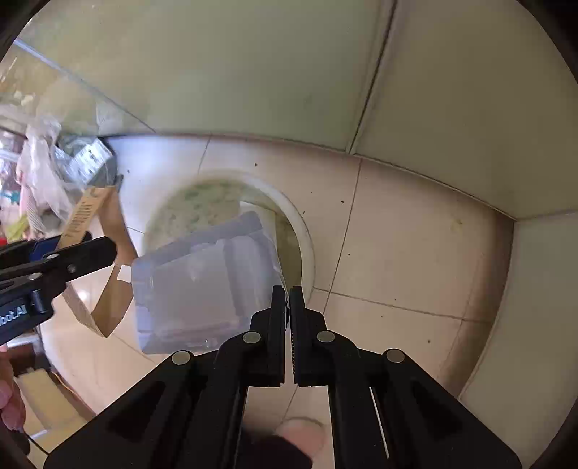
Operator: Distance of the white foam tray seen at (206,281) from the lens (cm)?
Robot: around 12 centimetres
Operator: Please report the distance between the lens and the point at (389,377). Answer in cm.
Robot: around 5 centimetres
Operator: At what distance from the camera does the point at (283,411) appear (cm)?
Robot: around 28 centimetres
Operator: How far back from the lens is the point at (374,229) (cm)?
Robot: around 27 centimetres
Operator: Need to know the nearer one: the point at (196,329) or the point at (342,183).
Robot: the point at (196,329)
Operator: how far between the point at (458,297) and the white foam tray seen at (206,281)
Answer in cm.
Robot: around 32 centimetres
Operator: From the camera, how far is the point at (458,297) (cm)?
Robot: around 24 centimetres
